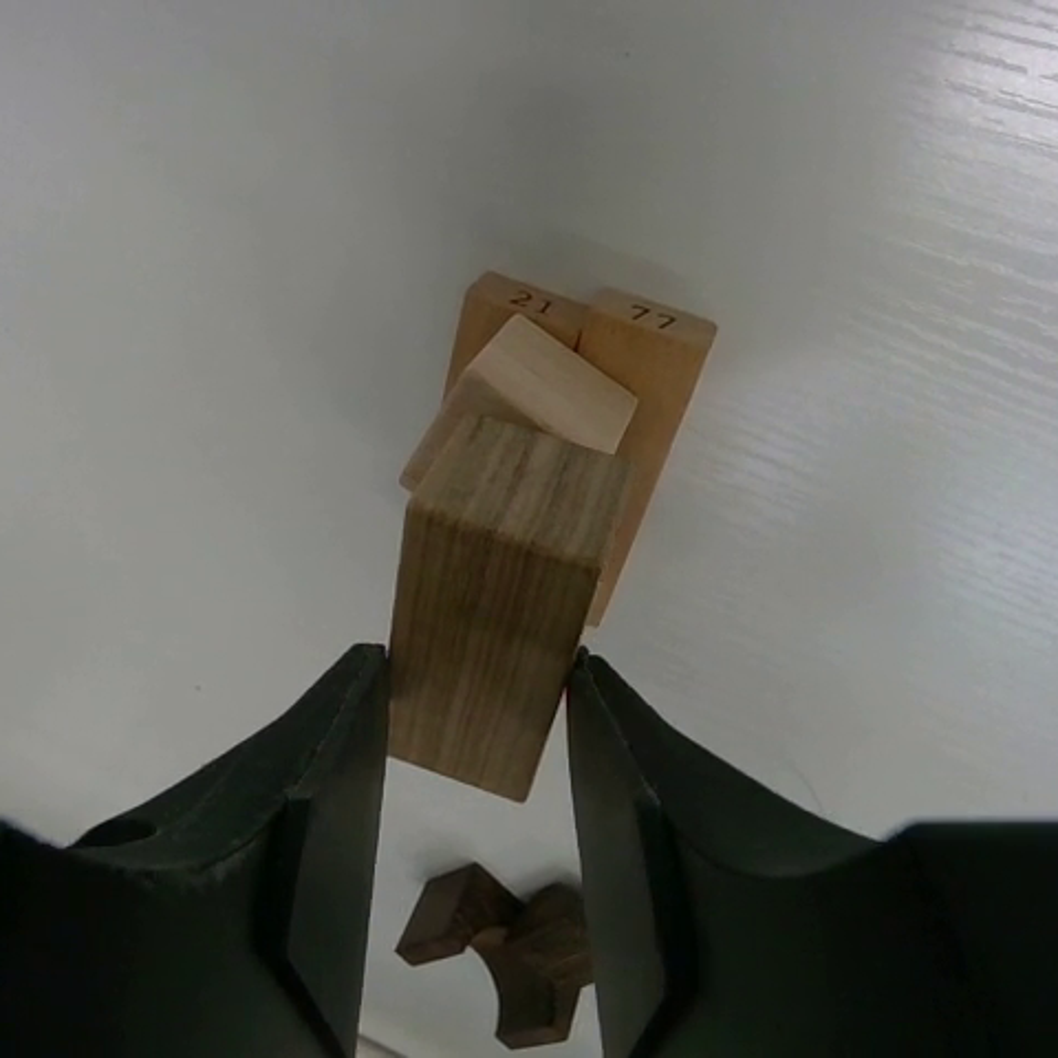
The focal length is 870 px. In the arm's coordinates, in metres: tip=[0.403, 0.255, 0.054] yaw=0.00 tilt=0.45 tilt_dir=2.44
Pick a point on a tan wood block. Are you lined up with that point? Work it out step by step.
Tan wood block: at (486, 598)
Going straight down, the gripper lands at: (473, 665)
Gap right in the image ≈ 0.005 m
Gap up in the image ≈ 0.021 m
Image right, in the arm's axes = (cos(yaw), sin(yaw)) = (cos(0.00), sin(0.00)) = (1.000, 0.000)
Image up, in the arm's axes = (-sin(yaw), cos(yaw)) = (0.000, 1.000)
Move = gap right × image right + gap up × image up = 0.005 × (1.000, 0.000) + 0.021 × (0.000, 1.000) = (0.005, 0.021) m
New position = tip + move = (0.403, 0.255) + (0.005, 0.021) = (0.408, 0.276) m
Distance to move = √(0.005² + 0.021²) = 0.022 m
Lined up (within 0.02 m)? 0.022 ≥ 0.02, so no
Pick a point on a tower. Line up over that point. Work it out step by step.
Tower: at (596, 364)
Going straight down, the gripper lands at: (473, 665)
Gap right in the image ≈ 0.006 m
Gap up in the image ≈ 0.035 m
Image right, in the arm's axes = (cos(yaw), sin(yaw)) = (cos(0.00), sin(0.00)) = (1.000, 0.000)
Image up, in the arm's axes = (-sin(yaw), cos(yaw)) = (0.000, 1.000)
Move = gap right × image right + gap up × image up = 0.006 × (1.000, 0.000) + 0.035 × (0.000, 1.000) = (0.006, 0.035) m
New position = tip + move = (0.403, 0.255) + (0.006, 0.035) = (0.409, 0.290) m
Distance to move = √(0.006² + 0.035²) = 0.036 m
Already lined up (within 0.02 m)? 0.036 ≥ 0.02, so no
